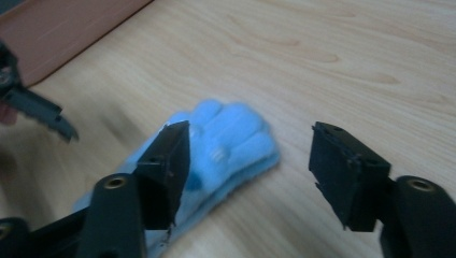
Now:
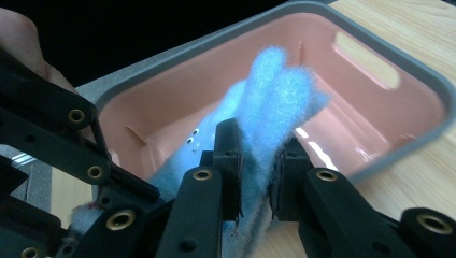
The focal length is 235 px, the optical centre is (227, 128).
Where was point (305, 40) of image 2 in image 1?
out of view
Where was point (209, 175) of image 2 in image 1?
on the gripper
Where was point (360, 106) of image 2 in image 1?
out of view
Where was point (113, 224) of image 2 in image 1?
on the gripper
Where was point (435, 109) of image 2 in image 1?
out of view
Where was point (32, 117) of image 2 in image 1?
moved
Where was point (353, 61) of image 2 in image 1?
out of view
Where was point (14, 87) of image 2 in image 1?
moved
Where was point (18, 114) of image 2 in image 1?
out of view
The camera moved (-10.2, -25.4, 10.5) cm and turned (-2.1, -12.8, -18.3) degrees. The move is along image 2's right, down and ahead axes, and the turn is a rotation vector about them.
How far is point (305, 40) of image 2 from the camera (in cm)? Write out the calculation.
Same point in image 1: out of view, so can't triangulate
Depth ≈ 28.1 cm
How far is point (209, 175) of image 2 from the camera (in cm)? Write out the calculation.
Same point in image 1: it moves with the camera, so can't triangulate
Depth ≈ 7.0 cm
